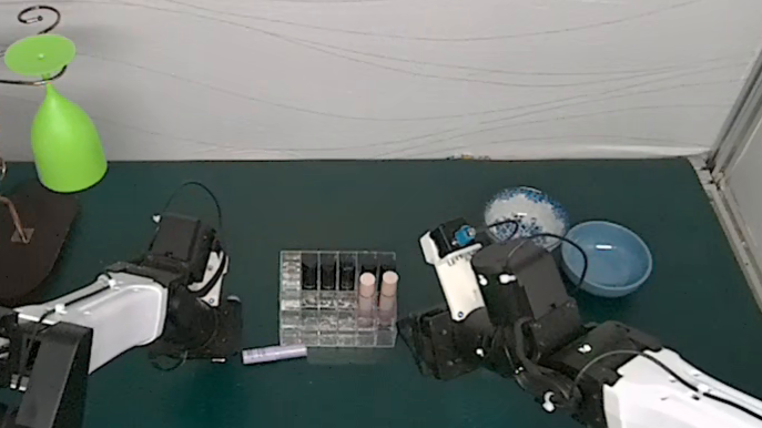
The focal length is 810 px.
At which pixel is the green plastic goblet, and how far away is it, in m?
(69, 154), 0.938 m
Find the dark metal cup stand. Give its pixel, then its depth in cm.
(21, 246), 111.4 cm
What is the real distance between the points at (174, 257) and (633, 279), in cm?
60.5
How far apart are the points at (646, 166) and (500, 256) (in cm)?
68.6
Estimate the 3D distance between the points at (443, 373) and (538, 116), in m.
0.576
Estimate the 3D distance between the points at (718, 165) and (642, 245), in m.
0.290
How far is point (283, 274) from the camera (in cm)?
103.8
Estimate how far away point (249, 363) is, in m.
1.001
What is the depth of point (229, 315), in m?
0.927
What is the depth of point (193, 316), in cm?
81.3
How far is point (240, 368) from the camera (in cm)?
99.9
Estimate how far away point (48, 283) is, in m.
1.080
